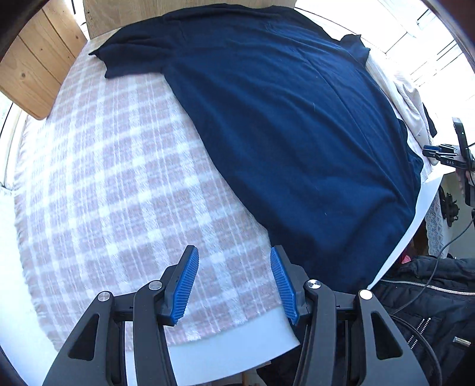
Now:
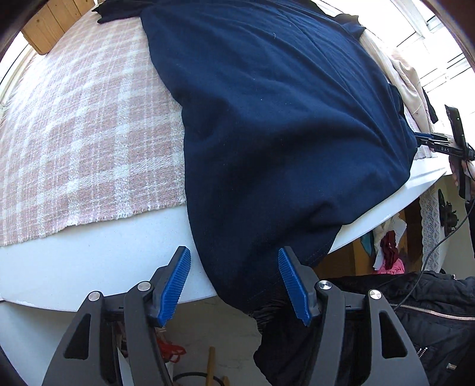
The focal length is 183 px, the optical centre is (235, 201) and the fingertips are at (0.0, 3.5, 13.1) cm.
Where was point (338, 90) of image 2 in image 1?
[366, 161]
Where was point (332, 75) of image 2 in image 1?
[359, 141]
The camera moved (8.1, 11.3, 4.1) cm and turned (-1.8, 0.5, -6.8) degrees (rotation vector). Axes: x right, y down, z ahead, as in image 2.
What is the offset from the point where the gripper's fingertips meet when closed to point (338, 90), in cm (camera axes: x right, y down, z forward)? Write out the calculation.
In image 1: (366, 161)
Lens distortion: too large to triangulate
Depth by eye: about 17.5 cm
Right of the camera: about 13.4 cm
Down from the camera: about -14.3 cm
Offset = (right, down, depth) - fingertips = (13.4, -14.3, 17.5) - (0.0, 3.5, 13.1) = (13.4, -17.8, 4.4) cm
Between the fingers? no
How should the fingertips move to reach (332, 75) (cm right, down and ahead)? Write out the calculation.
In image 1: (359, 141)
Lens distortion: too large to triangulate
Depth by eye: about 18.4 cm
Right of the camera: about 13.7 cm
Down from the camera: about -17.8 cm
Offset = (right, down, depth) - fingertips = (13.7, -17.8, 18.4) - (0.0, 3.5, 13.1) = (13.7, -21.3, 5.3) cm
Between the fingers? no
